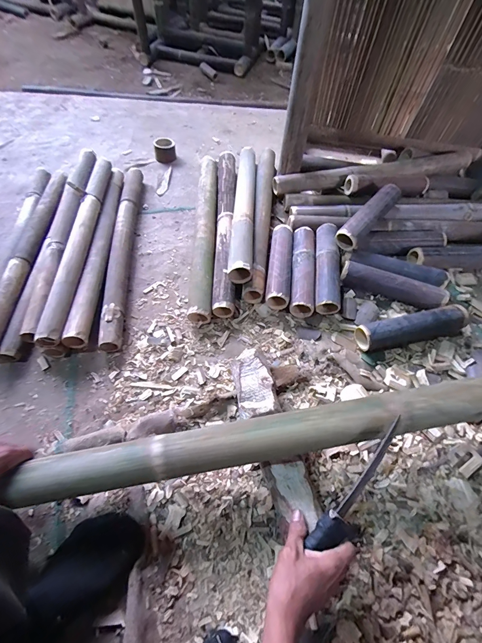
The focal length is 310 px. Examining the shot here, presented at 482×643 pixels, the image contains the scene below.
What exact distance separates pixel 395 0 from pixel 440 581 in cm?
125.3

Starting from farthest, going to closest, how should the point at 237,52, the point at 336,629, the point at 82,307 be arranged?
1. the point at 237,52
2. the point at 82,307
3. the point at 336,629

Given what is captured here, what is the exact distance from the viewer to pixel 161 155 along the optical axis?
1089 mm

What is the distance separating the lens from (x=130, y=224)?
0.864m

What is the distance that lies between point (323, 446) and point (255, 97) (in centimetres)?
209.3

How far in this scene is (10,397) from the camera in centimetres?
63.4

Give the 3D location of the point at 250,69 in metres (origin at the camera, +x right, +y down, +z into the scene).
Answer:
(0.062, -1.605, 1.976)

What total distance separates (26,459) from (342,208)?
933 millimetres

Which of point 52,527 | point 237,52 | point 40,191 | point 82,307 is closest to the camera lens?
point 52,527

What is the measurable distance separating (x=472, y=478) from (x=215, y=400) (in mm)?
501

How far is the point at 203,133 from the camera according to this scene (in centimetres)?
121.9

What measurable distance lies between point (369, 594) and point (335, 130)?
122.4cm

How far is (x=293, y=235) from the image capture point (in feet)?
2.747

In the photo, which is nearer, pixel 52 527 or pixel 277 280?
pixel 52 527

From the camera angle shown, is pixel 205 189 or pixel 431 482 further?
pixel 205 189

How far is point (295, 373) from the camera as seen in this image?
0.658 metres

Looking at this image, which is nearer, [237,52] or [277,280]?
[277,280]

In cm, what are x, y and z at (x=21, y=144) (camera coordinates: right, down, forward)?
(-78.3, -63.3, 110.6)

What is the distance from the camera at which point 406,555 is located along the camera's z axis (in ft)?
1.662

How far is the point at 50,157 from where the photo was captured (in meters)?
1.059

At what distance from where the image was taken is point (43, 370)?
0.667 metres

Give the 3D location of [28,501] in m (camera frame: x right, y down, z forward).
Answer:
(-0.325, 0.275, 0.473)

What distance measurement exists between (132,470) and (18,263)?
1.902 ft
